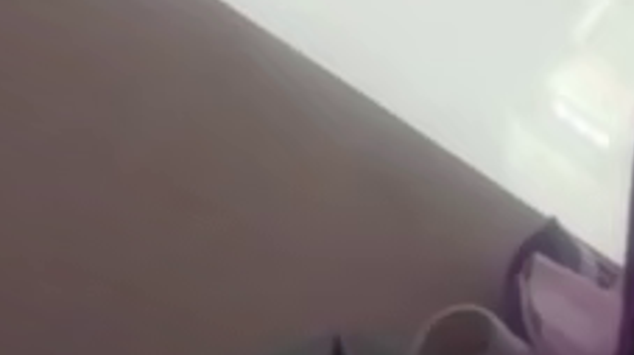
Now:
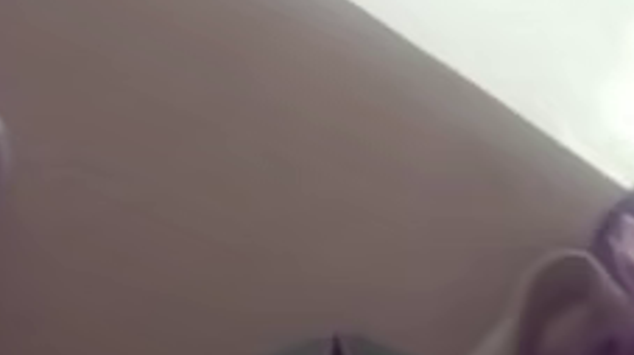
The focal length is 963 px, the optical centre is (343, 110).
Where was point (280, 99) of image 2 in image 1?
[166, 128]
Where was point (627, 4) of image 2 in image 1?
[547, 21]
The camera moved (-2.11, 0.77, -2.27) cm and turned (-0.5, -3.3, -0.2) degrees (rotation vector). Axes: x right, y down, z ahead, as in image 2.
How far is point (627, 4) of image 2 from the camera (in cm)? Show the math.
Same point in image 1: (547, 21)
Lens distortion: too large to triangulate
Depth ≈ 52.5 cm
